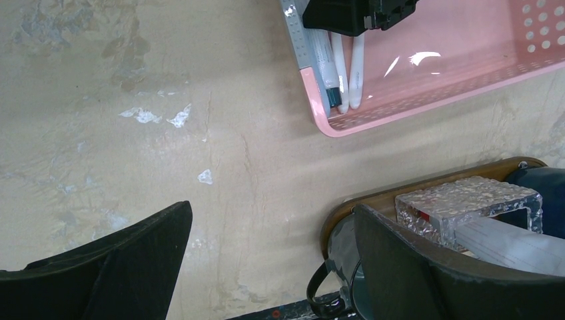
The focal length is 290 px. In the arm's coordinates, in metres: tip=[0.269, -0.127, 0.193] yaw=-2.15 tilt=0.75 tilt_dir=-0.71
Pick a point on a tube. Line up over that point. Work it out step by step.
Tube: pixel (358, 57)
Going straight down, the gripper lands at: (259, 167)
Error right in the image ≈ 0.109 m
Error up in the image ≈ 0.124 m
Image right, in the arm's axes = (cos(yaw), sin(yaw)) = (cos(-2.15), sin(-2.15)) = (-0.547, -0.837)
Image up, in the arm's axes = (-sin(yaw), cos(yaw)) = (0.837, -0.547)
Move = error right * image right + error up * image up = 0.109 * (-0.547, -0.837) + 0.124 * (0.837, -0.547) = (0.044, -0.159) m
Goal = tip + move = (0.269, -0.127) + (0.044, -0.159) = (0.313, -0.286) m
Length of the move = sqrt(0.044^2 + (-0.159)^2) = 0.165 m
Lined up before moving (within 0.02 m)? 0.165 >= 0.02, so no
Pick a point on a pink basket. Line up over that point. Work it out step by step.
Pink basket: pixel (497, 39)
Going straight down, the gripper lands at: (259, 167)
Error right in the image ≈ 0.290 m
Error up in the image ≈ 0.155 m
Image right, in the arm's axes = (cos(yaw), sin(yaw)) = (cos(-2.15), sin(-2.15)) = (-0.547, -0.837)
Image up, in the arm's axes = (-sin(yaw), cos(yaw)) = (0.837, -0.547)
Move = error right * image right + error up * image up = 0.290 * (-0.547, -0.837) + 0.155 * (0.837, -0.547) = (-0.029, -0.328) m
Goal = tip + move = (0.269, -0.127) + (-0.029, -0.328) = (0.240, -0.455) m
Length of the move = sqrt((-0.029)^2 + (-0.328)^2) = 0.329 m
Lined up before moving (within 0.02 m)? 0.329 >= 0.02, so no
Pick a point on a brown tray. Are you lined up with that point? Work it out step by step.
Brown tray: pixel (495, 170)
Going straight down, the gripper lands at: (259, 167)
Error right in the image ≈ 0.283 m
Error up in the image ≈ -0.004 m
Image right, in the arm's axes = (cos(yaw), sin(yaw)) = (cos(-2.15), sin(-2.15)) = (-0.547, -0.837)
Image up, in the arm's axes = (-sin(yaw), cos(yaw)) = (0.837, -0.547)
Move = error right * image right + error up * image up = 0.283 * (-0.547, -0.837) + (-0.004) * (0.837, -0.547) = (-0.158, -0.235) m
Goal = tip + move = (0.269, -0.127) + (-0.158, -0.235) = (0.111, -0.362) m
Length of the move = sqrt((-0.158)^2 + (-0.235)^2) = 0.283 m
Lined up (within 0.02 m)? 0.283 >= 0.02, so no
